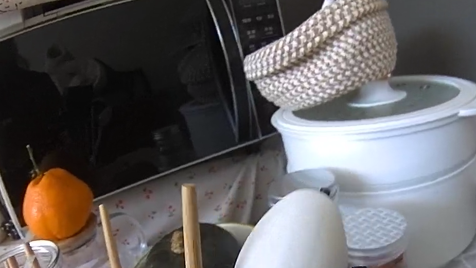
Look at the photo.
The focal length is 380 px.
Please work out how wide the woven basket is. Use a full sentence.
Answer:
The woven basket measures 8.0 cm across.
The woven basket and the white spoon: which is further from the camera? Use a full sentence.
Answer:
Ranking the woven basket and the white spoon by depth, the farther comes out as the woven basket.
